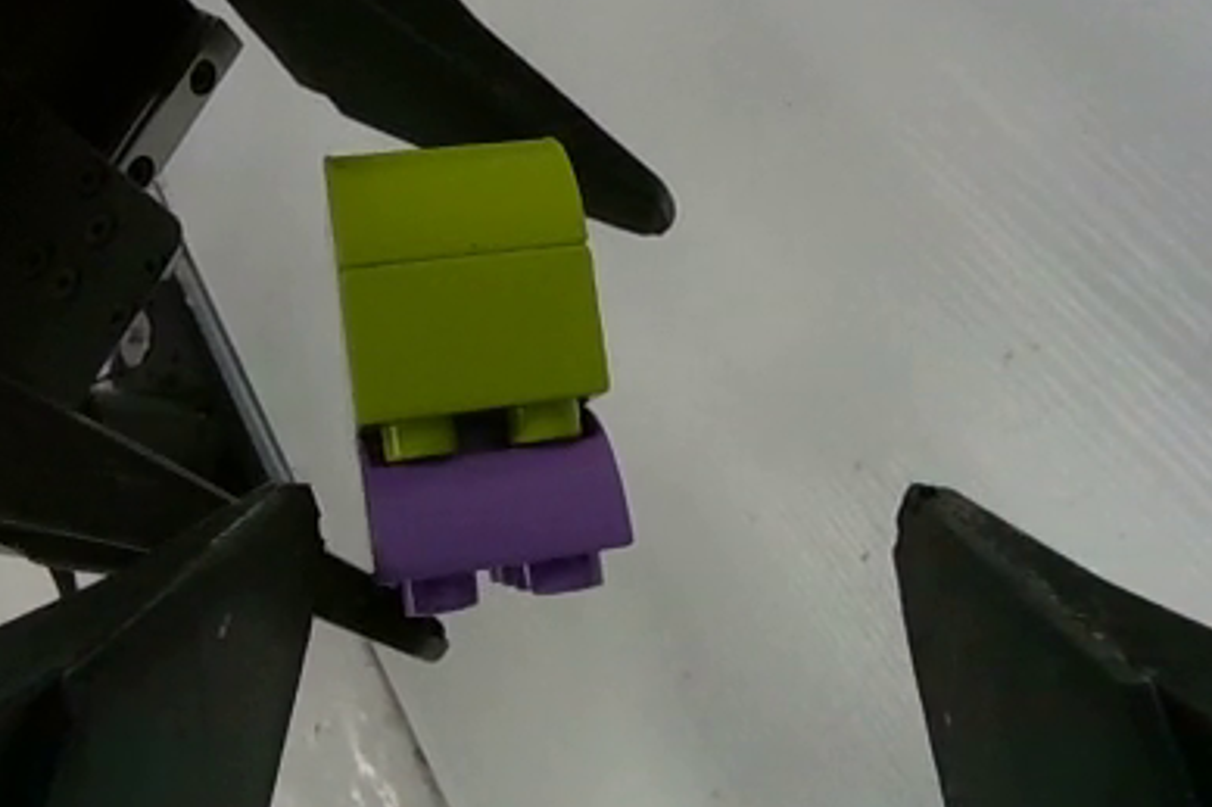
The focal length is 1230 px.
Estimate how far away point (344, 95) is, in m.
0.209
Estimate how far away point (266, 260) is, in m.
0.569
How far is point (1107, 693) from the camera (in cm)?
8.5
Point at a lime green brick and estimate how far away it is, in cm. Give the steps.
Pixel: (493, 328)
Edges: (350, 349), (597, 317)
Span in pixels = √((597 − 350)² + (349 − 317)²) = 249 px
Physical span ≈ 3.1 cm
Depth = focal length × physical span / span in pixels = 1230 × 3.1 / 249 = 15.3 cm
